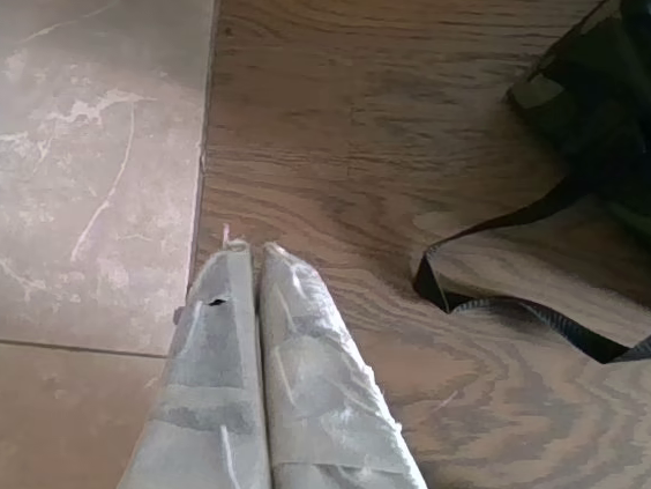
Prompt: Guess how far the surface at (266, 106) is from the lens. (in cm) Use a full sentence.
Response: The range from the camera to the surface at (266, 106) is 68.2 centimetres.

Prompt: Tell me how far into the scene the surface at (360, 134) sits, measured from the camera. (in cm) Use a full sentence.
Response: The surface at (360, 134) is at a depth of 69.2 centimetres.

Prompt: The surface at (636, 362) is how far from the camera (cm)? Use a full sentence.
Response: From the lens, the surface at (636, 362) is about 68.9 centimetres away.

